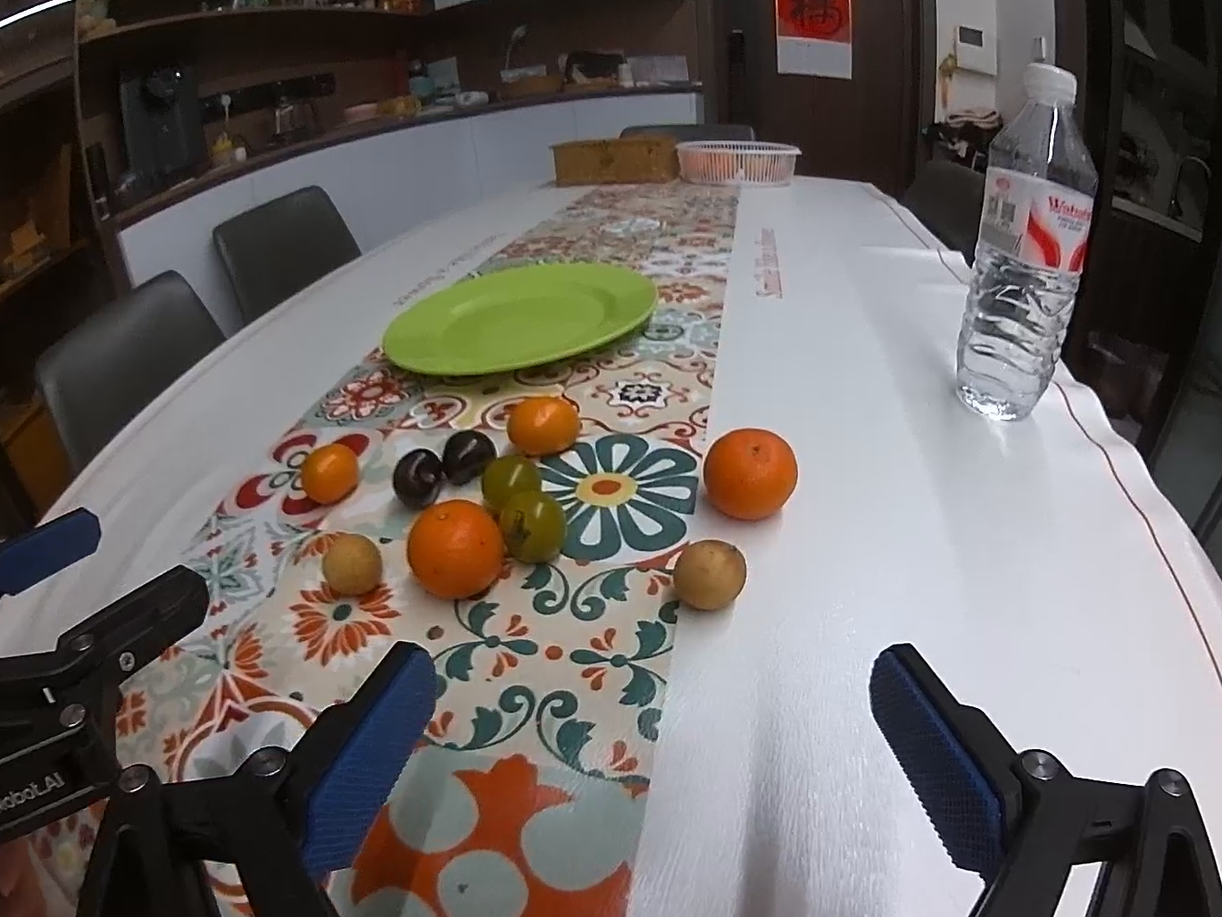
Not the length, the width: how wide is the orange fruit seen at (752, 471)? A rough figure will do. 4cm
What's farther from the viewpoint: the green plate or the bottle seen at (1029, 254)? the green plate
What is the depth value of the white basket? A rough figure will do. 95cm
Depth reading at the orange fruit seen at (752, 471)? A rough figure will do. 22cm
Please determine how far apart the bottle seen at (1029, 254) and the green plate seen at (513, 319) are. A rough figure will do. 38cm
